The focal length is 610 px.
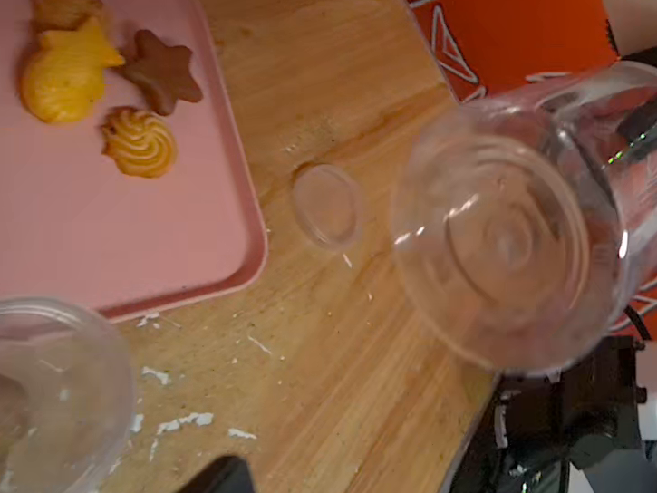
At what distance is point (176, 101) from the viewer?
454 mm

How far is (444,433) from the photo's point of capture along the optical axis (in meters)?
0.544

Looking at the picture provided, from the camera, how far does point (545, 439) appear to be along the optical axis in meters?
0.556

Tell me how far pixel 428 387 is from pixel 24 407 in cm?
35.4

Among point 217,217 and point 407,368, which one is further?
point 407,368

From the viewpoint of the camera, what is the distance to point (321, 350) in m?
0.485

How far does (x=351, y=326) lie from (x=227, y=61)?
0.214m

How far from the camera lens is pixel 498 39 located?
756mm

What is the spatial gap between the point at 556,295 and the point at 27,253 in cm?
29.2

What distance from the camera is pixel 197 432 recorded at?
1.349 ft

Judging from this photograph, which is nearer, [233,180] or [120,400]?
[120,400]

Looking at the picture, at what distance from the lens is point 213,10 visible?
510 millimetres

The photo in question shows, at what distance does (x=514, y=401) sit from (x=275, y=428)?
253 mm

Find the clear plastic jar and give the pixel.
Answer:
(514, 224)

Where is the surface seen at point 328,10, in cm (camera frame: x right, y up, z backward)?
(0.0, 21.8, -61.1)

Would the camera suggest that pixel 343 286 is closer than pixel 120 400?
No

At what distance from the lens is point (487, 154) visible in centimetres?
16.5

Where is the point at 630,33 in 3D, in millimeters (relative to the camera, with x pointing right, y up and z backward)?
(148, 99, -270)
